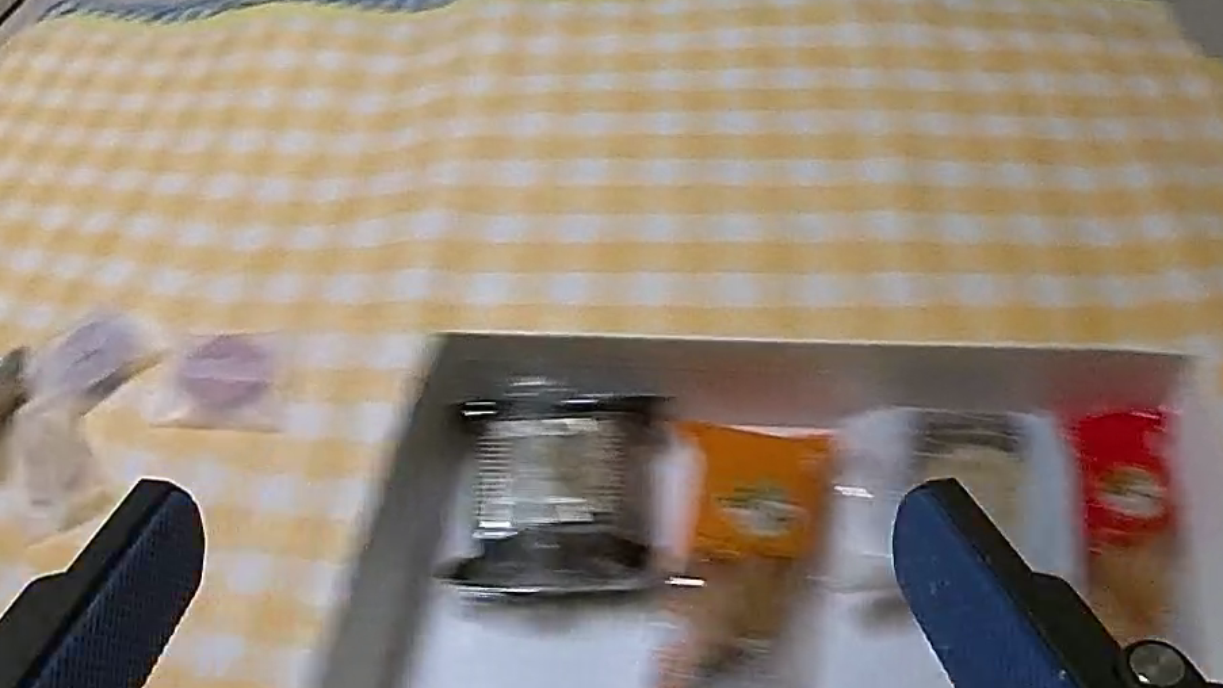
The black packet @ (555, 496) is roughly 68 mm across.
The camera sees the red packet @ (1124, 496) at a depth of 248 mm.
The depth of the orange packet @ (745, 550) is 269 mm.
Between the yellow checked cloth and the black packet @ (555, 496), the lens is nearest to the black packet.
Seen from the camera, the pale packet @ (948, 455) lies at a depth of 275 mm.
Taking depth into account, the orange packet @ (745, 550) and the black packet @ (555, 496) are 70 mm apart.
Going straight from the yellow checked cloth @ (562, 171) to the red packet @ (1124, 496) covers 324 mm.
